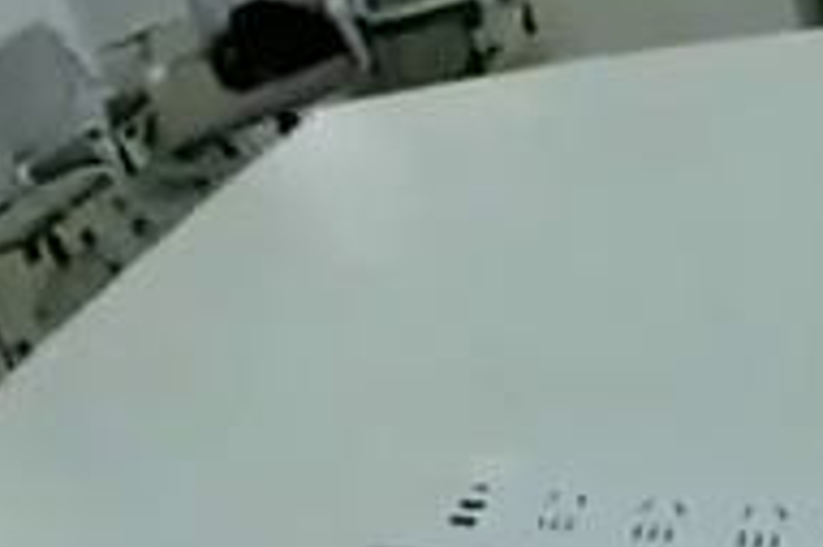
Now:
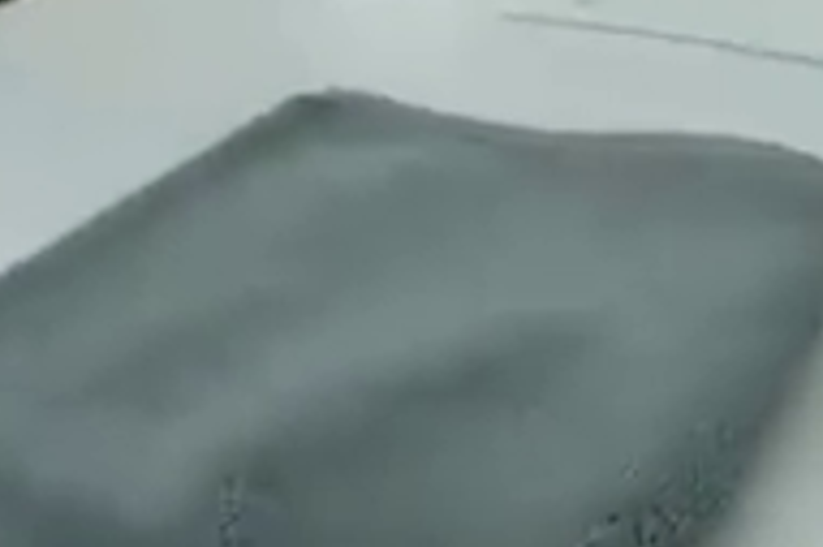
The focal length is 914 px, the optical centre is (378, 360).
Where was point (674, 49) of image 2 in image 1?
out of view
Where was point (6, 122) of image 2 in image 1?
out of view
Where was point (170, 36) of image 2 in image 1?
out of view
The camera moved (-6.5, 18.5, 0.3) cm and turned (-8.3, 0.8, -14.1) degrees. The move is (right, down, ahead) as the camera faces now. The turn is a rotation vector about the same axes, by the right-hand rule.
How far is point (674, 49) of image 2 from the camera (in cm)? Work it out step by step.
In image 1: out of view, so can't triangulate
Estimated depth ≈ 33.3 cm
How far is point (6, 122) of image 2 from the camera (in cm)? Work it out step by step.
In image 1: out of view, so can't triangulate
Estimated depth ≈ 39.2 cm
